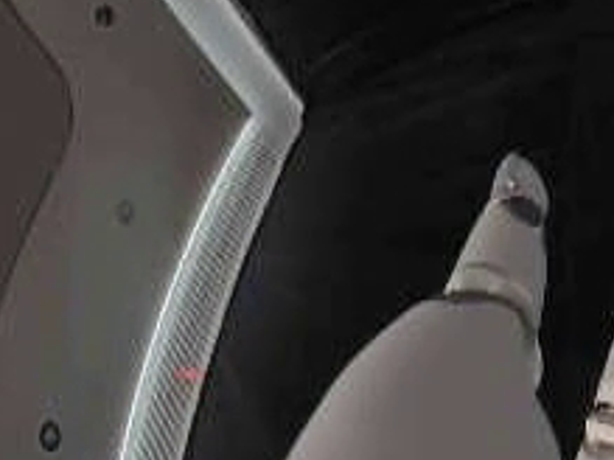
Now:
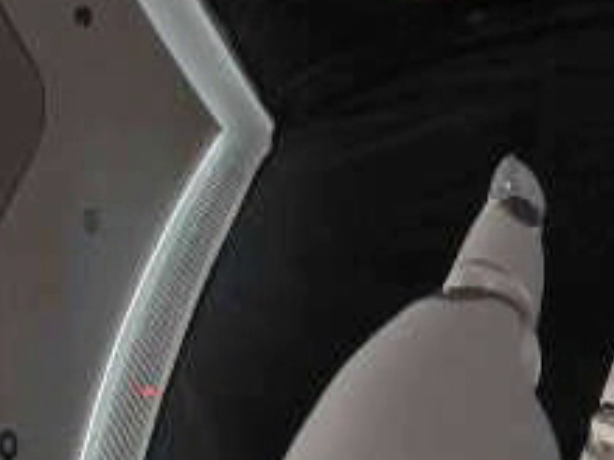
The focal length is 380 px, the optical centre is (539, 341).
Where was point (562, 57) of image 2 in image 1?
[593, 21]
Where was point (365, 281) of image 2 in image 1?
[400, 257]
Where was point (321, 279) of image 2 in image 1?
[355, 257]
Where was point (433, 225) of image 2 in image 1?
[467, 198]
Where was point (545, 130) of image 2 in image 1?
[579, 97]
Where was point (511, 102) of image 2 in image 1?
[543, 69]
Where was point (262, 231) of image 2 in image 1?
[294, 212]
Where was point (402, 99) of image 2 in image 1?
[431, 72]
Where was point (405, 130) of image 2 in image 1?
[435, 103]
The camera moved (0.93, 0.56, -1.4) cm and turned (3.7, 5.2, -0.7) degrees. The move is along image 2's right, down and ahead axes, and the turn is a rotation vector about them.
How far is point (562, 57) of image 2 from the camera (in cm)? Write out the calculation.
Same point in image 1: (593, 21)
Lens distortion: too large to triangulate
Depth ≈ 97.5 cm
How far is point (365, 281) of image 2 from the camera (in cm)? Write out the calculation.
Same point in image 1: (400, 257)
Lens distortion: too large to triangulate
Depth ≈ 85.9 cm
